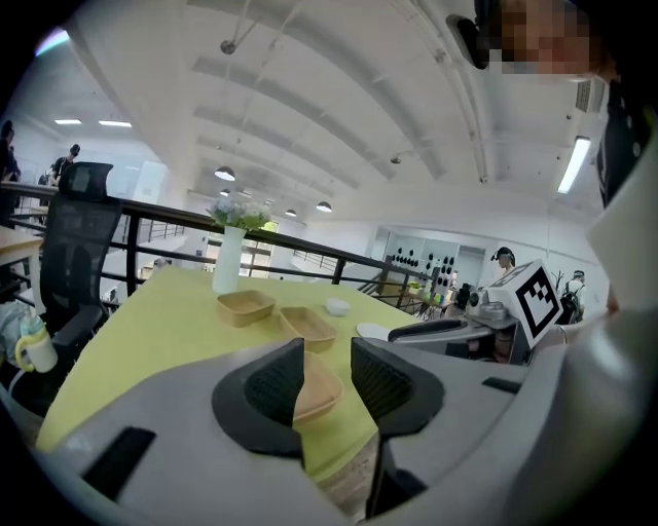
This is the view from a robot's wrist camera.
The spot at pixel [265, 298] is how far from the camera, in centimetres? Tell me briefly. The depth of the spot at pixel [265, 298] is 49.5cm.
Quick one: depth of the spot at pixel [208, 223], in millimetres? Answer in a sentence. The camera is separated from the spot at pixel [208, 223] by 683mm.
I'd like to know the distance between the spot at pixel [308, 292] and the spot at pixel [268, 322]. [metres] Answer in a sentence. Taking depth into account, the spot at pixel [308, 292] and the spot at pixel [268, 322] are 0.395m apart.
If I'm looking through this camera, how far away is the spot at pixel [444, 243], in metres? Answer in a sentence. In camera coordinates, the spot at pixel [444, 243] has a depth of 4.617m.
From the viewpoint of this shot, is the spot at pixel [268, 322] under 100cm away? Yes.
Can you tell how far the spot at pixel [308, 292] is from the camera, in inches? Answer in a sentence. From the lens, the spot at pixel [308, 292] is about 31.7in away.
